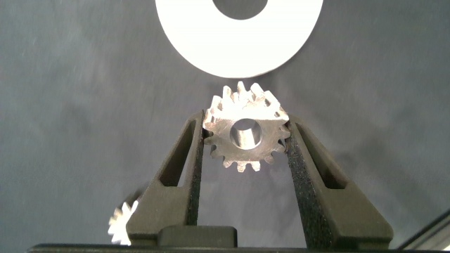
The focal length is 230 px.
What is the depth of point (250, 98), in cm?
10.6
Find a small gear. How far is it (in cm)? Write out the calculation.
Pixel: (244, 143)
Edge pixels: (217, 156), (274, 96)
Size in the image = √((274 − 217)² + (156 − 96)²) = 83 px
True size ≈ 4.1 cm
Depth = focal length × true size / size in the image = 230 × 4.1 / 83 = 11.4 cm
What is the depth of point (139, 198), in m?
0.228
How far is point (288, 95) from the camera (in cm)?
21.1
